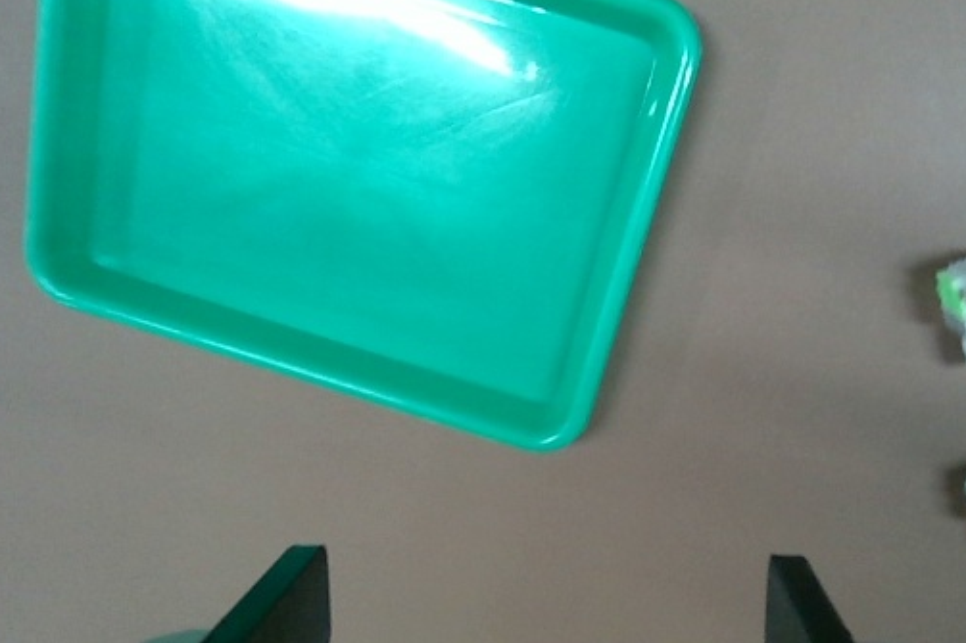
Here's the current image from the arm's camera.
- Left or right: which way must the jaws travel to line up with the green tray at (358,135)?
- Left.
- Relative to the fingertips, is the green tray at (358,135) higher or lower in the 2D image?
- Higher.
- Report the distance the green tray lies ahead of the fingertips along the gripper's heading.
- Around 10.2 inches.
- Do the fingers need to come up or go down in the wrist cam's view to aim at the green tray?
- Up.
